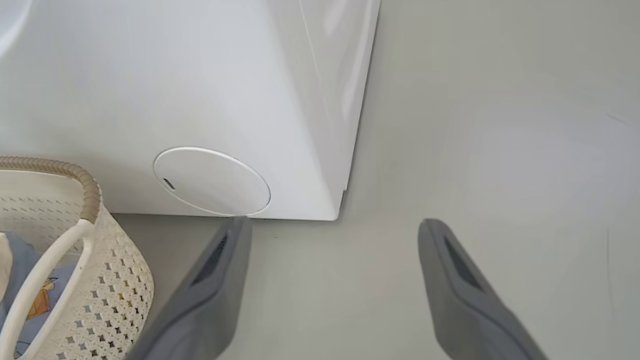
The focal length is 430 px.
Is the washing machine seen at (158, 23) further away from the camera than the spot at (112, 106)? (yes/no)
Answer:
no
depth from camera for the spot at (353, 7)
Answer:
~44.5 centimetres
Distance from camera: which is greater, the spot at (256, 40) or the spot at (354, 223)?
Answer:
the spot at (354, 223)
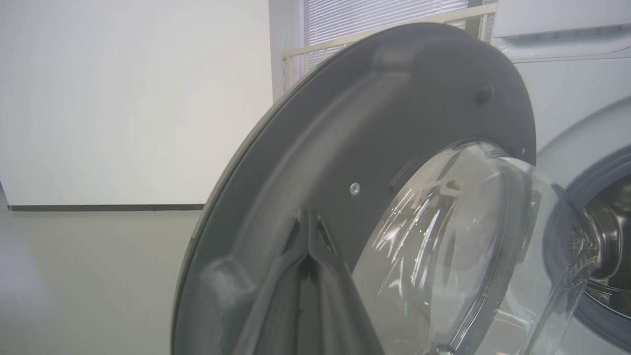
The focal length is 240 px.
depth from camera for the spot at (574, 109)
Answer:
~30.2 centimetres
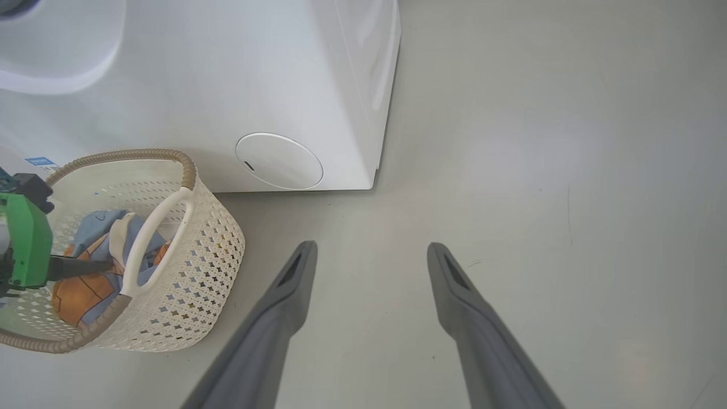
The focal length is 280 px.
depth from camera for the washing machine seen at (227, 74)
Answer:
~24.4 centimetres
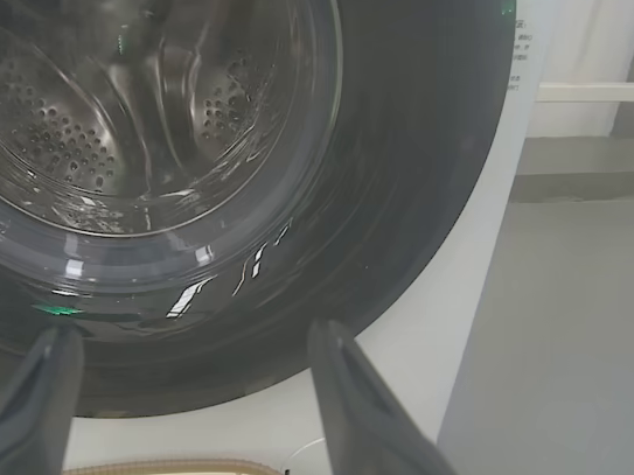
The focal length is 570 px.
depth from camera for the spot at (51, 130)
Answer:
~39.1 centimetres
